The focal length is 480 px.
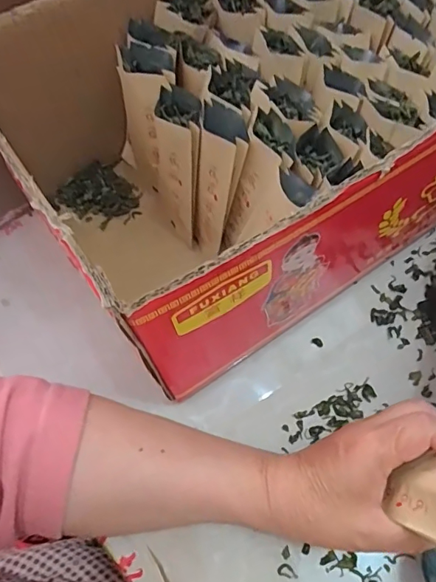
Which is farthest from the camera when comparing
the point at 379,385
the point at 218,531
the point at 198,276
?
the point at 379,385

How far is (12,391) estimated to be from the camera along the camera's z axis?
295 millimetres

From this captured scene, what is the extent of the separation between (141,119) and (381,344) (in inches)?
9.27

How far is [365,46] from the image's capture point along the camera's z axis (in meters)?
0.369

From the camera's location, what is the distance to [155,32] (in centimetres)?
37.3

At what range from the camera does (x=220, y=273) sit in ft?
0.812

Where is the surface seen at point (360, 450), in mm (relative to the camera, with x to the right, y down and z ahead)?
(80, 90, 253)

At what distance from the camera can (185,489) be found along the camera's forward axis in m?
0.281

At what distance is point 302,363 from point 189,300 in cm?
14.7

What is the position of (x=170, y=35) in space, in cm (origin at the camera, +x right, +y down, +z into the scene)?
(-2.9, -17.3, 37.3)

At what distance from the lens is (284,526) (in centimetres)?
26.9

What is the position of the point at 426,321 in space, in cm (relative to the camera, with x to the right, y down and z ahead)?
(16.7, 2.6, 36.8)

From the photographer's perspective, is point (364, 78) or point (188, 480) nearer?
point (188, 480)

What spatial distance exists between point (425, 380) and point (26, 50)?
1.222 ft

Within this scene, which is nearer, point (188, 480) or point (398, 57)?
point (188, 480)

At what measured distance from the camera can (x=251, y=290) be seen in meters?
0.279

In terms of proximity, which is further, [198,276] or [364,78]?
[364,78]

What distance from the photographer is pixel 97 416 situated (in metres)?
0.300

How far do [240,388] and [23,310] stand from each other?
183mm

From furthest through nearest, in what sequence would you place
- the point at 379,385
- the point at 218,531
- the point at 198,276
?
the point at 379,385 → the point at 218,531 → the point at 198,276

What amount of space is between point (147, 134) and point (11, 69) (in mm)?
119

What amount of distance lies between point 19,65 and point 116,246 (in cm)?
14.1

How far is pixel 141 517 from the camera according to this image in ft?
0.952
